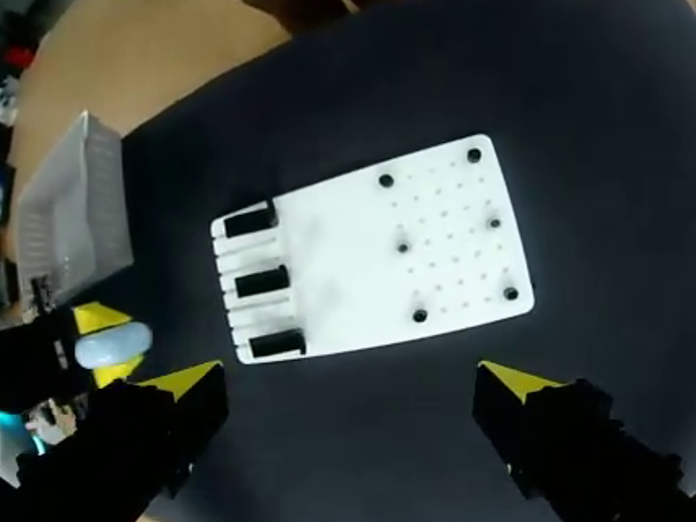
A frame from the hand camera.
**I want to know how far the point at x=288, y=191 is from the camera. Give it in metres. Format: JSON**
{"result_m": 0.337}

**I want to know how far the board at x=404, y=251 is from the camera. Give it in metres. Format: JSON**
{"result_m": 0.289}

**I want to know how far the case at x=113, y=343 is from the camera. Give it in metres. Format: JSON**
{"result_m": 0.174}

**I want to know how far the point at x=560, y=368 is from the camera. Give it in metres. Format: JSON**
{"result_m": 0.259}

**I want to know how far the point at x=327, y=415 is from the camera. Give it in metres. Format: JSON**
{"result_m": 0.328}

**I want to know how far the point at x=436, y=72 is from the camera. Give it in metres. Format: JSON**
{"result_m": 0.289}

